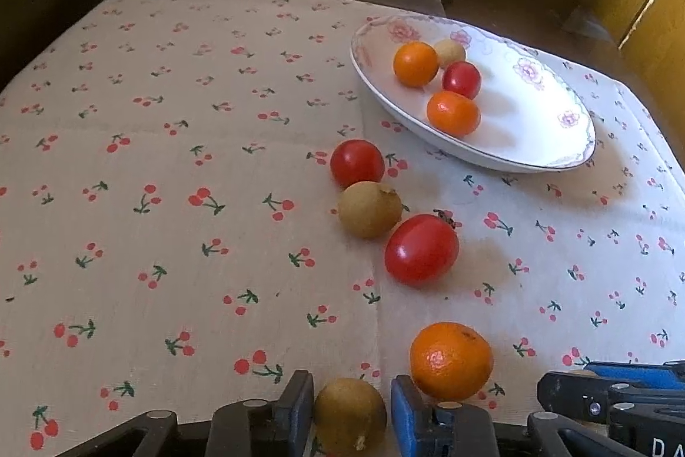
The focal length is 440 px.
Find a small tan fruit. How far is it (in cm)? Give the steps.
Pixel: (371, 208)
Edge pixels: (346, 230), (389, 187)
Apparent size = √((389 - 346)² + (230 - 187)²) = 61 px
Actual size ≈ 2.8 cm
Distance = focal length · actual size / apparent size = 440 · 2.8 / 61 = 20.2 cm
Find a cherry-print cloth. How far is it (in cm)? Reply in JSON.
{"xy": [132, 240], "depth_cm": 18.5}
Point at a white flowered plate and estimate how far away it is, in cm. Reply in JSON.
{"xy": [534, 121], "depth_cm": 30.4}
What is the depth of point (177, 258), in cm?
18.7
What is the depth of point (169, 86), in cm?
24.5
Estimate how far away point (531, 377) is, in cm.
19.9
